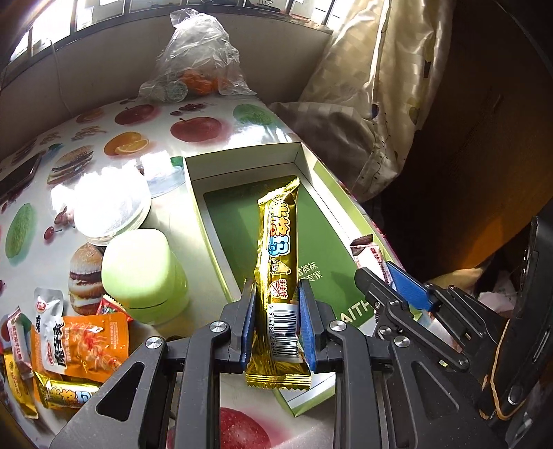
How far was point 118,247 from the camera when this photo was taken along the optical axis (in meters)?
0.106

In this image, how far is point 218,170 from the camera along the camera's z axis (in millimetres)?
223

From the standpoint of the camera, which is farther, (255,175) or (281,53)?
(281,53)

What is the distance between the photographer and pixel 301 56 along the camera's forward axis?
476 millimetres

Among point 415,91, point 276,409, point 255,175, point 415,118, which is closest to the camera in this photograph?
point 276,409

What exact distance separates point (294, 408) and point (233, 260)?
133 mm

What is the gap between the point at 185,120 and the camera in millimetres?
299

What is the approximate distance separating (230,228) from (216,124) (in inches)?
8.17

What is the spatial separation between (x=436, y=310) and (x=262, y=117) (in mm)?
380

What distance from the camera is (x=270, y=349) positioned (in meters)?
0.094

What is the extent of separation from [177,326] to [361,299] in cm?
16.9

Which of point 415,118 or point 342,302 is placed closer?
point 342,302

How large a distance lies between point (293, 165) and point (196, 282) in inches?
7.44

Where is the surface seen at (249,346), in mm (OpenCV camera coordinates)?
(-10, 47, 79)

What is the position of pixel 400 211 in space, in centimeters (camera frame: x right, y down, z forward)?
(50.6, -8.2, 75.3)

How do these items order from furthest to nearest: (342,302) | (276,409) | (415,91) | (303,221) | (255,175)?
(415,91), (255,175), (303,221), (342,302), (276,409)

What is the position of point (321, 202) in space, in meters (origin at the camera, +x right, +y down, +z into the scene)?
(0.056, -0.035, 0.248)

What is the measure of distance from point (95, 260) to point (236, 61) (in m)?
0.382

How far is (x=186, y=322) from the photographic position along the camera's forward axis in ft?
0.489

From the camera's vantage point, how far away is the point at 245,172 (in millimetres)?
241

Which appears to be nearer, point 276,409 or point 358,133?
point 276,409

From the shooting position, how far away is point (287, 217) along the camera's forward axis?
0.129 metres

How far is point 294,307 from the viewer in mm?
104
